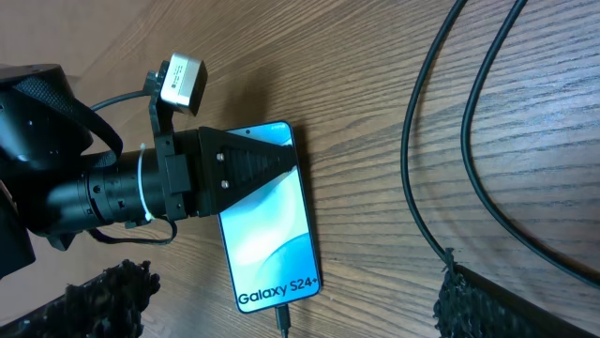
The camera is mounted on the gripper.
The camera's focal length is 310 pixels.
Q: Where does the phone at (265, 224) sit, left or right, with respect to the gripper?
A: left
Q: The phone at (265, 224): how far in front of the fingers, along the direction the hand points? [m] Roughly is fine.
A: about 0.15 m
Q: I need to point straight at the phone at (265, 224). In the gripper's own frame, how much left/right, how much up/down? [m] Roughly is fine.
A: left by 0.03 m, down by 0.09 m
